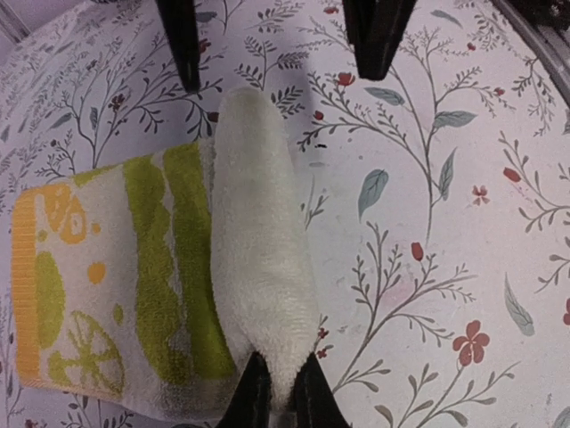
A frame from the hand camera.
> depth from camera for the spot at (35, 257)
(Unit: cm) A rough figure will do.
About 13 cm
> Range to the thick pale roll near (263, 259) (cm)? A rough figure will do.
About 9 cm
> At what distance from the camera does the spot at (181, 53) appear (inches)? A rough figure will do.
About 3 in
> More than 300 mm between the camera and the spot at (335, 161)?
No
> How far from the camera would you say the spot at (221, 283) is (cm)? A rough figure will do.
About 9 cm
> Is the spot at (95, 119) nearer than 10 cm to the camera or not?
No
